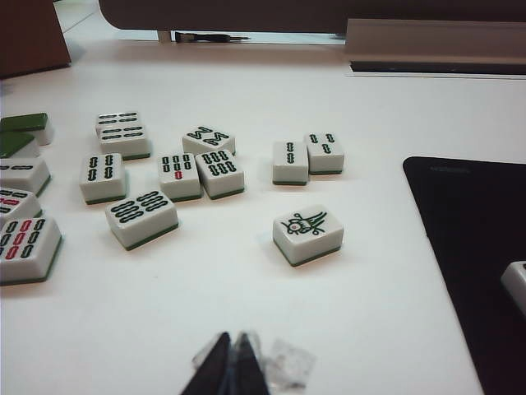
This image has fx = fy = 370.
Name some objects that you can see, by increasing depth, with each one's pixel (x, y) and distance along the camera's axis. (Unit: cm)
- clear plastic piece: [288, 367], 20.8 cm
- white mahjong tile: [29, 248], 24.5 cm
- white mahjong tile: [305, 234], 26.1 cm
- white mahjong tile: [135, 221], 26.8 cm
- white mahjong tile: [14, 203], 28.1 cm
- white mahjong tile: [179, 180], 31.0 cm
- white mahjong tile: [102, 177], 31.0 cm
- black tablet: [472, 213], 31.3 cm
- white mahjong tile: [31, 174], 31.3 cm
- white mahjong tile: [219, 174], 31.7 cm
- white mahjong tile: [290, 159], 33.9 cm
- white mahjong tile: [325, 155], 34.7 cm
- white mahjong tile: [132, 142], 36.4 cm
- white mahjong tile: [203, 139], 36.4 cm
- white mahjong tile: [126, 118], 39.4 cm
- brown box: [32, 39], 53.1 cm
- black pen: [179, 37], 69.0 cm

